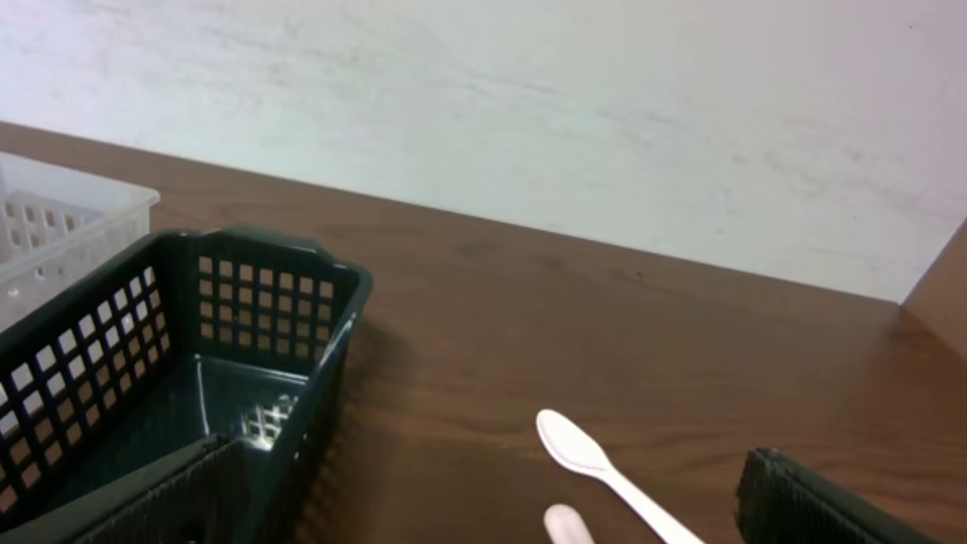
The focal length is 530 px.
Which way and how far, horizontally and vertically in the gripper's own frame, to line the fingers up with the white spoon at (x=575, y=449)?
Move the gripper 5.3 centimeters right and 15.6 centimeters down.
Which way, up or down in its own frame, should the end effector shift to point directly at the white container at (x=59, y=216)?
Go down.
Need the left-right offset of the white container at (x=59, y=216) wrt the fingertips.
Something like 26.9 centimeters left.
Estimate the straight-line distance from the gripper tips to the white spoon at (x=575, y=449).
Approximately 24.9 centimeters.
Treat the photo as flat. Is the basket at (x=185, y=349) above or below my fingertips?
In the photo, the basket at (x=185, y=349) is above the fingertips.
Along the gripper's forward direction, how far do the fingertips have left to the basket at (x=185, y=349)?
20.5 centimeters forward.
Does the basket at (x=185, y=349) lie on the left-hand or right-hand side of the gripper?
I'd say left.
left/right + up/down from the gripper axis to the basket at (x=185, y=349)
The alignment correction needed for the basket at (x=185, y=349) in the end effector's frame is 18.8 centimeters left and 9.7 centimeters down.
